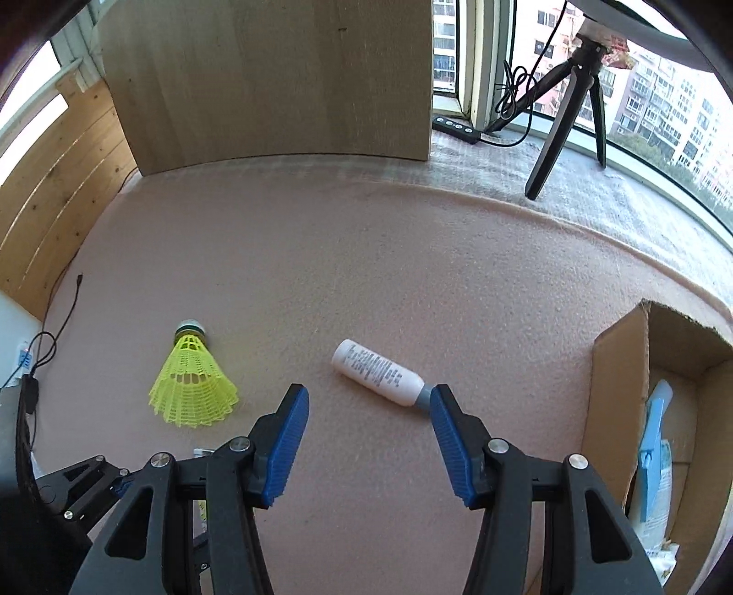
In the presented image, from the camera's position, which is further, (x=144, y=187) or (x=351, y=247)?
(x=144, y=187)

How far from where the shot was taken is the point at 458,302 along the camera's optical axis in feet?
0.622

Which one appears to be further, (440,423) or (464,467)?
(440,423)

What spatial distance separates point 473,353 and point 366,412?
7.8cm

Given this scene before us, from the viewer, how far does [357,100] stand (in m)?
0.223

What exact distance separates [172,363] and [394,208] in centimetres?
21.3

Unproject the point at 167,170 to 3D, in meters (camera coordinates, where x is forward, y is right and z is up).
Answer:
(0.360, -0.358, 0.264)

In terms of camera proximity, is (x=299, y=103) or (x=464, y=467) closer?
(x=464, y=467)

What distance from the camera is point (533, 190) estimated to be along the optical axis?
0.222m

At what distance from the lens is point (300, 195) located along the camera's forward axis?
25.9cm

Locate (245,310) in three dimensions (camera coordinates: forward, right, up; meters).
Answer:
(0.208, -0.096, 0.006)

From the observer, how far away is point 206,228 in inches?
10.29

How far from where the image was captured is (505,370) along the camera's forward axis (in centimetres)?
16.5

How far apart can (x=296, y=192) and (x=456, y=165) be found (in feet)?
0.557

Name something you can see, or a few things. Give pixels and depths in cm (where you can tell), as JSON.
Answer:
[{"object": "black tripod", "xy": [568, 105]}, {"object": "wooden panel", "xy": [275, 82]}, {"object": "power strip", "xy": [456, 128], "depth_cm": 27.6}, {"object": "grey cap", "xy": [423, 398]}, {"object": "open cardboard box", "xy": [614, 389]}]

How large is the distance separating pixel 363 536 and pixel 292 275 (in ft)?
0.633

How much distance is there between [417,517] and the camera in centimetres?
13.4

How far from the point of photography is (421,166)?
0.853ft
